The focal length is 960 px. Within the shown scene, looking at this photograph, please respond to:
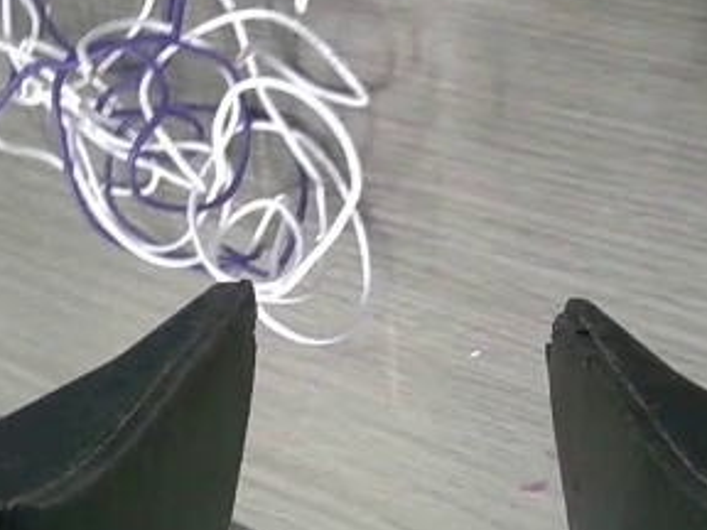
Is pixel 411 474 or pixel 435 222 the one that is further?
pixel 411 474

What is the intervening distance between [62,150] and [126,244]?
0.107 ft

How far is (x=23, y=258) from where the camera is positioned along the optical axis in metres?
0.318

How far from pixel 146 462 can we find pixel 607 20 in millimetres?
132

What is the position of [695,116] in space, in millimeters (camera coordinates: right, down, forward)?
(68, -29, 185)

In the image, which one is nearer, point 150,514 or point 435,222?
point 150,514

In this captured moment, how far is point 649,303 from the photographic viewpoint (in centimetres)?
21.2

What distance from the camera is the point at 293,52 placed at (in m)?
0.225

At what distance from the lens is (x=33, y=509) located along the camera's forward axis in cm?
6.8

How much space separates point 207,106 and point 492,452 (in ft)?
0.387

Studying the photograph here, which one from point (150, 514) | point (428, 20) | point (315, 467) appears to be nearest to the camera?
point (150, 514)

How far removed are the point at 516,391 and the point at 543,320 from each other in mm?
25

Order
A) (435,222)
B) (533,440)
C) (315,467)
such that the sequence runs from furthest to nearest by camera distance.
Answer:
(315,467) → (533,440) → (435,222)

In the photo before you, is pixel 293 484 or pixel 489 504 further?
pixel 293 484

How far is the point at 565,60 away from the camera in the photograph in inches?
7.57

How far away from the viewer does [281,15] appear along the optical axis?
22.1 centimetres

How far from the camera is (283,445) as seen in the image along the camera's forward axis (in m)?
0.301

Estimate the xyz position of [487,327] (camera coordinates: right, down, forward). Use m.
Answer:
(0.033, 0.015, 0.239)

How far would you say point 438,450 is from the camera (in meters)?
0.269

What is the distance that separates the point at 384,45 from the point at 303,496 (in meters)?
0.158

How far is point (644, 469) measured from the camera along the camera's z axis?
0.284 ft

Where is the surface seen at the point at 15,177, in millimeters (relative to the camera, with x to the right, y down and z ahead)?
(-103, -27, 299)

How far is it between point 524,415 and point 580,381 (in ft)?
0.433
